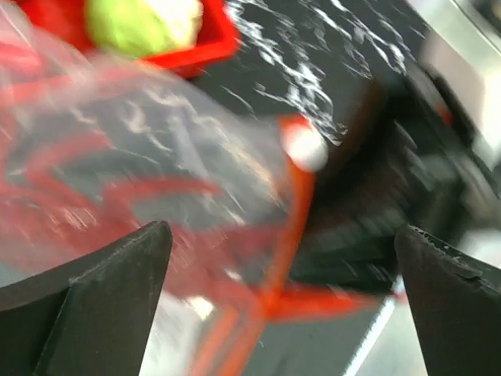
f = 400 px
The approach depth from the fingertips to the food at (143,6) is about 237 mm.
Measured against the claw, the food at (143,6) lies left.
